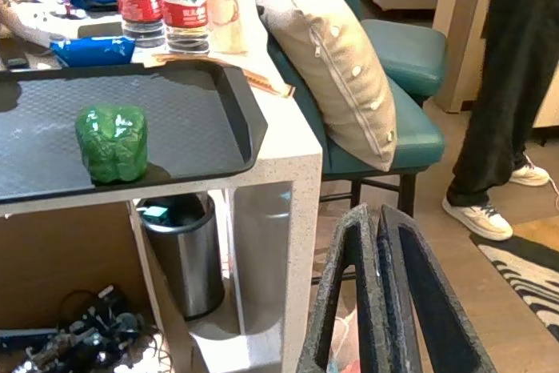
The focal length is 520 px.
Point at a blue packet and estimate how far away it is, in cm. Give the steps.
Pixel: (93, 51)
Endpoints: (55, 54), (134, 49)
Size in pixels = √((134 − 55)² + (54 − 49)²) = 79 px
Real size ≈ 10.6 cm
Depth = focal length × real size ÷ size in pixels = 520 × 10.6 ÷ 79 = 69.8 cm
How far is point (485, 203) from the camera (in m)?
1.922
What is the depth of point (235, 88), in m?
0.683
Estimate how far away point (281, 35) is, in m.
0.896
